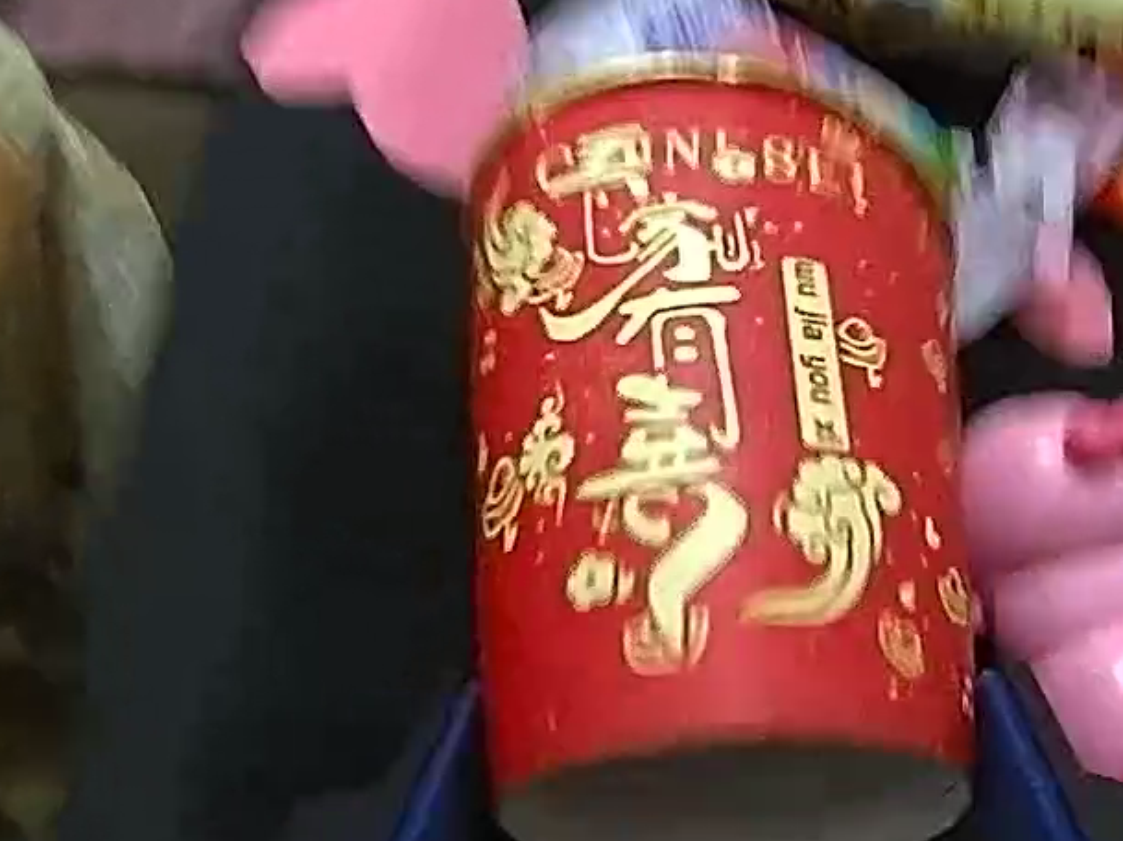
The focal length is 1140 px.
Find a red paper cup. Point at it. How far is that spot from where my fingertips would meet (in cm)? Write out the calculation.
Where the fingertips would meet: at (721, 722), depth ≈ 13.1 cm
Red paper cup: at (710, 275), depth ≈ 11.5 cm
Ahead = object depth − fingertip depth = 11.5 − 13.1 = -1.6 cm
Right of the fingertips ≈ -0.1 cm
Down from the fingertips ≈ -5.0 cm
Straight-line distance = √(ahead² + right² + down²) = √((-1.6)² + (-0.1)² + (-5.0)²) = 5.3 cm
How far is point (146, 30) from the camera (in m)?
0.49
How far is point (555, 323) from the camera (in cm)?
11.7
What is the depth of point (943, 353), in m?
0.13
